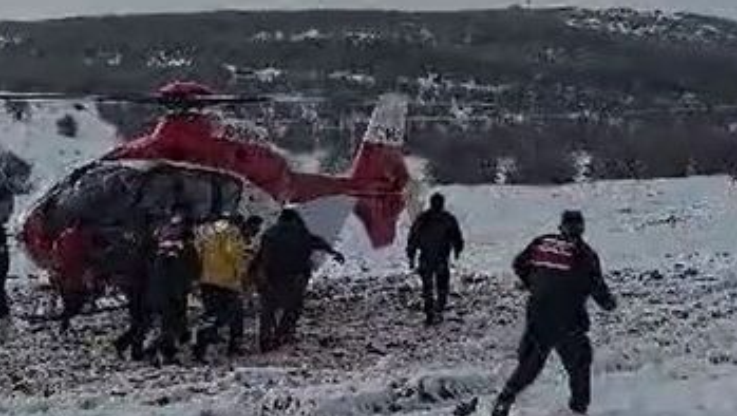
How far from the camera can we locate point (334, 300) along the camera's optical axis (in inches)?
879

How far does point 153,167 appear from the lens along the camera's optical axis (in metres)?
19.6

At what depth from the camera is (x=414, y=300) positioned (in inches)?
870

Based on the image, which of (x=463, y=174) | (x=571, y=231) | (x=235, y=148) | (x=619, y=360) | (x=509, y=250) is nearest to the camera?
(x=571, y=231)

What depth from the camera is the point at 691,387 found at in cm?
1459

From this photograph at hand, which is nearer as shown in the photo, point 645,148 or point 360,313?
point 360,313

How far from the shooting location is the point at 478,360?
17334mm

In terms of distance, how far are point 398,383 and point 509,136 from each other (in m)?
62.3

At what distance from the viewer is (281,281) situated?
18.1 meters

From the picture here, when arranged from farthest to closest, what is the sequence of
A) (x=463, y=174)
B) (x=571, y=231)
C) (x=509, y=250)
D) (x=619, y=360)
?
(x=463, y=174)
(x=509, y=250)
(x=619, y=360)
(x=571, y=231)

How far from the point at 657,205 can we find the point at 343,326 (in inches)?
1018

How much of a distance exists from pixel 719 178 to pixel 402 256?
21.4 meters

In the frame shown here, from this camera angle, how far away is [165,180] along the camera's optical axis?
19.6 m

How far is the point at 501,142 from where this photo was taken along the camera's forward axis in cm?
7441

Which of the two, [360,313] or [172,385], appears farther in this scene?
[360,313]

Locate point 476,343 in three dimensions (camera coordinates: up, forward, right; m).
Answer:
(-1.48, 18.55, 1.18)

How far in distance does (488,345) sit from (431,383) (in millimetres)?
3318

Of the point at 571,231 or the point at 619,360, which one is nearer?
the point at 571,231

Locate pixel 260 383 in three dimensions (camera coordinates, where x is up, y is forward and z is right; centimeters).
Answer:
(-160, 1540, -98)

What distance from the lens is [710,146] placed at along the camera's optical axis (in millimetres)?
65630

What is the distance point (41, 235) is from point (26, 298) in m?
3.61

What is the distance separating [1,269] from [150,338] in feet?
19.8

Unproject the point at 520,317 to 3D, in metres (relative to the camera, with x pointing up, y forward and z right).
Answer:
(-1.32, 20.35, 1.82)
